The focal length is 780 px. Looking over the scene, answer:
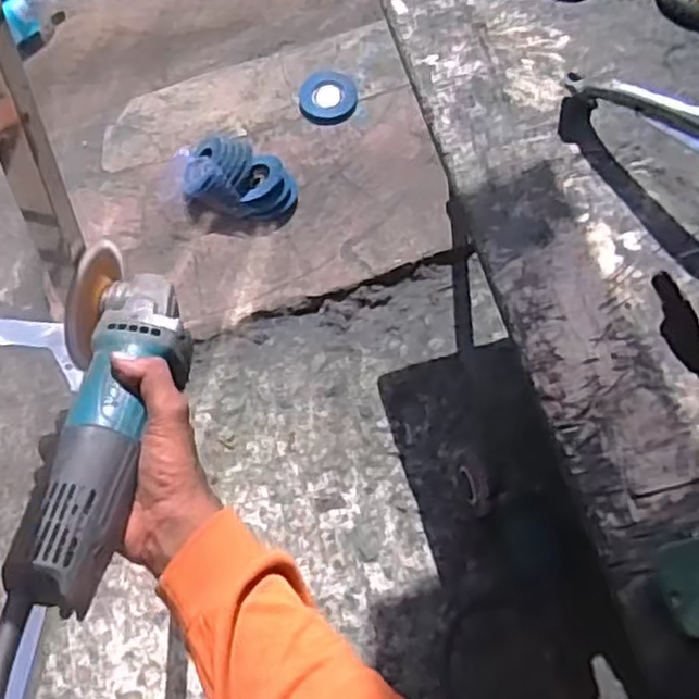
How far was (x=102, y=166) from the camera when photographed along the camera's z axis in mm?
1267

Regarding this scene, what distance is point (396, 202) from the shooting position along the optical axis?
1235 millimetres

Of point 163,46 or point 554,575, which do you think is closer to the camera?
point 554,575

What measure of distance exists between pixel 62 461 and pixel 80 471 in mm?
14

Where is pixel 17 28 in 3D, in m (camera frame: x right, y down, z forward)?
(-0.697, -0.671, 1.542)

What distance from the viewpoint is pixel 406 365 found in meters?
1.16

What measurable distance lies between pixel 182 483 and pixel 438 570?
0.62 metres

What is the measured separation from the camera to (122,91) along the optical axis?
5.061ft

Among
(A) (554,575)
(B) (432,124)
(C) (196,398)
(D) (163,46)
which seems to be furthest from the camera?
(D) (163,46)

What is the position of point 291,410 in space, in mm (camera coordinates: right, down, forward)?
(-87, 86, 1133)

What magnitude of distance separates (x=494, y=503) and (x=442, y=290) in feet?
1.13

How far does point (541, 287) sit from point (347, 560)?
1.580 feet

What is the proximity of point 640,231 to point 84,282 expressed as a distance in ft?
1.75

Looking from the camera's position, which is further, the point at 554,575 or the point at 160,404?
the point at 554,575

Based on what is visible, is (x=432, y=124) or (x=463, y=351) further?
(x=463, y=351)

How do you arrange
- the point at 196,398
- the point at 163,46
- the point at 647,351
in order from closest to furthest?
the point at 647,351
the point at 196,398
the point at 163,46

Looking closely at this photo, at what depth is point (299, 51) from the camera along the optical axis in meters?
1.38

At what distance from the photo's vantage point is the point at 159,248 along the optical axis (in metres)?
1.21

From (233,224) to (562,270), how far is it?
2.015 ft

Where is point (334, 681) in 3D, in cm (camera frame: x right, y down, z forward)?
(-1.0, 18.0, 44.0)

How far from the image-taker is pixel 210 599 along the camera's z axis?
0.46 m

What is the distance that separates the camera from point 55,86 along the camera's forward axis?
59.68 inches

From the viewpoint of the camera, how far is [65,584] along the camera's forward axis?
1.429ft
